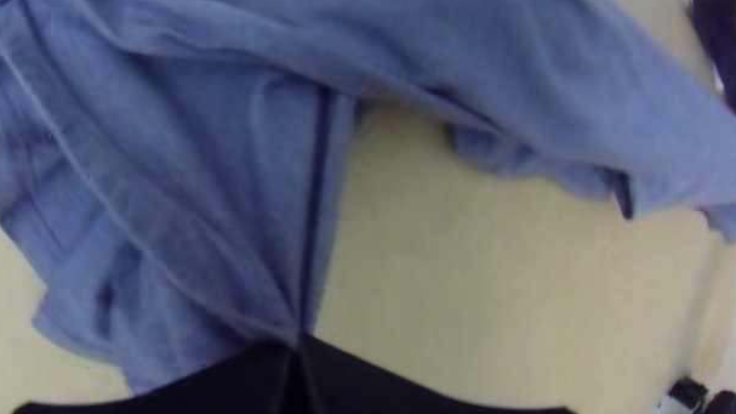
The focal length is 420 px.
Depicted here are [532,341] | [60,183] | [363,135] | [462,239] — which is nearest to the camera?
[60,183]

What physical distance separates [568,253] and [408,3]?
0.207 meters

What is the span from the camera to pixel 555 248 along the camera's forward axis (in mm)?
278

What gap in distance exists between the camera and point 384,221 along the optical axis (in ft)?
0.737

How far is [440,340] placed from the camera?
0.830 feet

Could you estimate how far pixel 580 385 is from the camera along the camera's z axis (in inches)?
12.96

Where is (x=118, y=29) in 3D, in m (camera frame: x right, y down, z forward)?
(-0.102, -0.078, 0.143)

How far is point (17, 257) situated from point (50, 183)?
0.172 feet

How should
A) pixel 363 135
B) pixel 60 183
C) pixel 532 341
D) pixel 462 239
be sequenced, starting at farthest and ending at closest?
pixel 532 341 > pixel 462 239 > pixel 363 135 > pixel 60 183

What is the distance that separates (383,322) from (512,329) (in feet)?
0.343

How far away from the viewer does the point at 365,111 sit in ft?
0.689

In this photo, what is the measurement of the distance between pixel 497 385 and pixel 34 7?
14.51 inches

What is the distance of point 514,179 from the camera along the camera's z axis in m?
0.253

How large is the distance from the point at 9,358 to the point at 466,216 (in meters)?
0.280

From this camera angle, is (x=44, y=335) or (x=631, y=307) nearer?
(x=44, y=335)

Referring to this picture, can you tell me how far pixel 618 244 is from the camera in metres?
0.310

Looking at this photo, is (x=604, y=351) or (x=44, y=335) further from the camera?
(x=604, y=351)

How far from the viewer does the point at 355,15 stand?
17.8cm

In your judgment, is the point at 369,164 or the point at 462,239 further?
the point at 462,239

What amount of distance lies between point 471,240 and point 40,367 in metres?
0.263

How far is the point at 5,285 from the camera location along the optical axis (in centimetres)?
15.3

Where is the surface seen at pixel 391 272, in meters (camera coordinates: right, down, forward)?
(0.013, 0.036, 0.231)

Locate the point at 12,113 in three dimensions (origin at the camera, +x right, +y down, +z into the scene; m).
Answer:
(-0.157, -0.047, 0.135)
